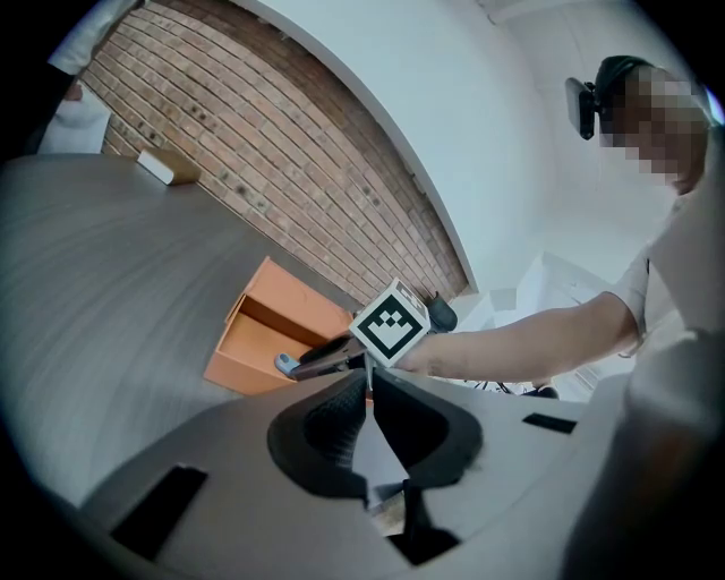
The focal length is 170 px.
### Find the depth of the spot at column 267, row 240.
approx. 24.1 inches

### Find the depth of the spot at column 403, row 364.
approx. 8.4 inches

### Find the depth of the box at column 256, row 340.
approx. 9.2 inches

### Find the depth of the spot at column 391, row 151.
approx. 25.1 inches

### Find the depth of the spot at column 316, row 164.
approx. 22.5 inches

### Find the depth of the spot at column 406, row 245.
approx. 35.9 inches

